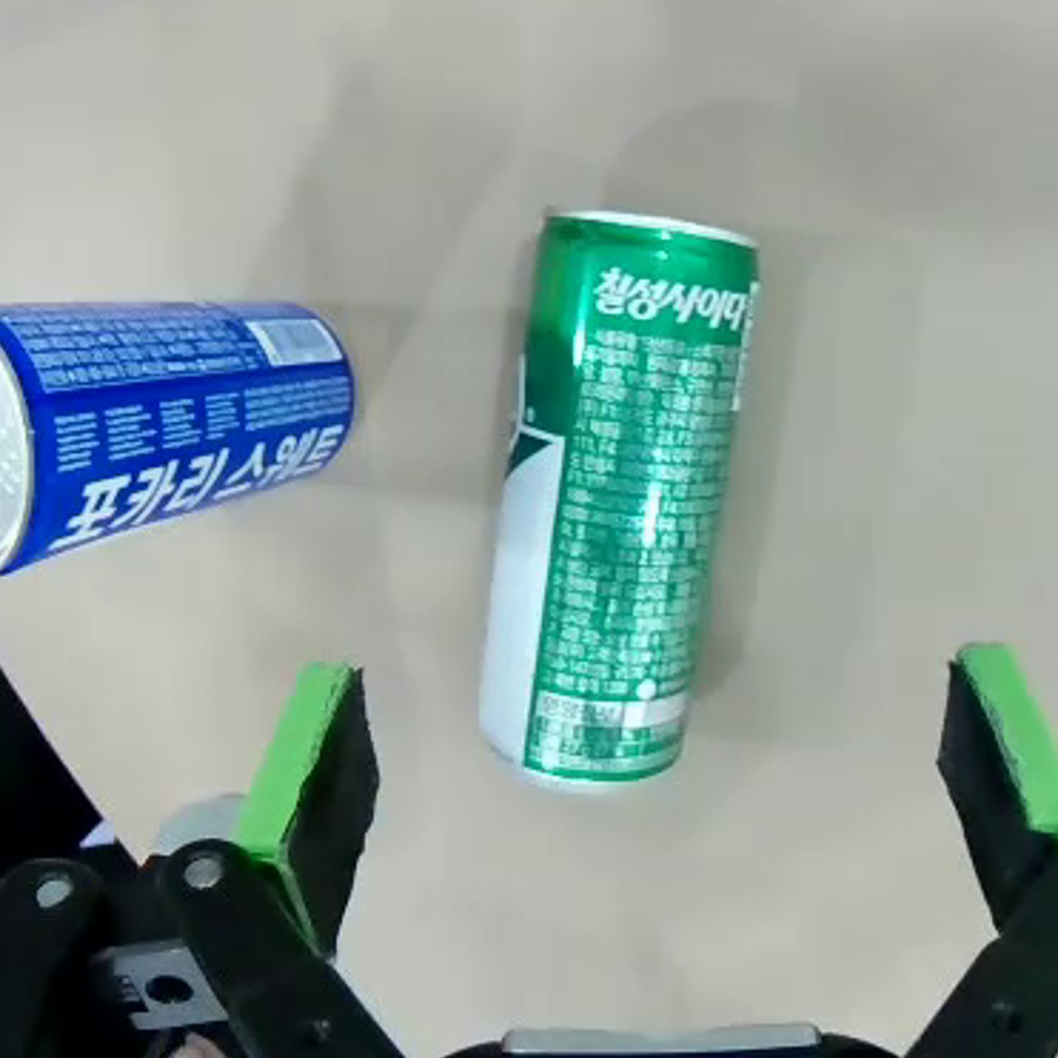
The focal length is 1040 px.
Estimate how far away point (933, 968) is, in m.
0.26
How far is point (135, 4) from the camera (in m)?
0.29
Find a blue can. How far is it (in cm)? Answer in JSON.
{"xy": [29, 432], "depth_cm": 15.6}
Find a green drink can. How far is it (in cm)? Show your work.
Location: (645, 303)
Edge pixels: (573, 783), (655, 219)
Apparent span = √((655 - 573)² + (783 - 219)²) = 570 px
Real span ≈ 12.8 cm
Depth = focal length × real span / apparent span = 1040 × 12.8 / 570 = 23.4 cm
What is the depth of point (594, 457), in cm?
22.0
